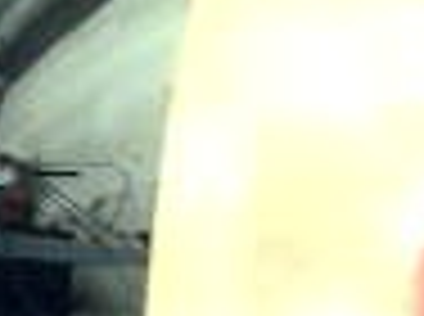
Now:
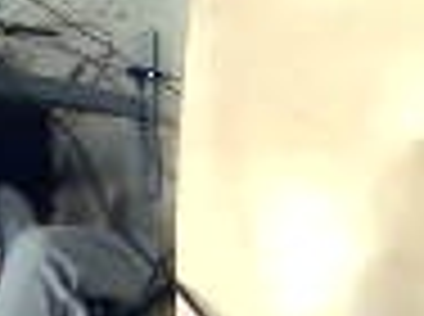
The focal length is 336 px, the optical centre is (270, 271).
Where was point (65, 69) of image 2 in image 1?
[83, 205]
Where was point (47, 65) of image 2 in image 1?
[66, 202]
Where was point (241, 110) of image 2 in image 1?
out of view
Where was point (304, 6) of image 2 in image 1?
out of view
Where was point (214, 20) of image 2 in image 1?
out of view
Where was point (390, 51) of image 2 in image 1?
out of view
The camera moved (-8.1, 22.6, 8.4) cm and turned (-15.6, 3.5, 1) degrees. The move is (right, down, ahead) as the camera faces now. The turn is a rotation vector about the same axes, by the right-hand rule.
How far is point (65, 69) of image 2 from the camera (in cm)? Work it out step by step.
Match in image 1: (83, 205)
Lens distortion: too large to triangulate
Depth ≈ 141.3 cm
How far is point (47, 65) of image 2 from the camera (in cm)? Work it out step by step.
Match in image 1: (66, 202)
Lens distortion: too large to triangulate
Depth ≈ 147.5 cm
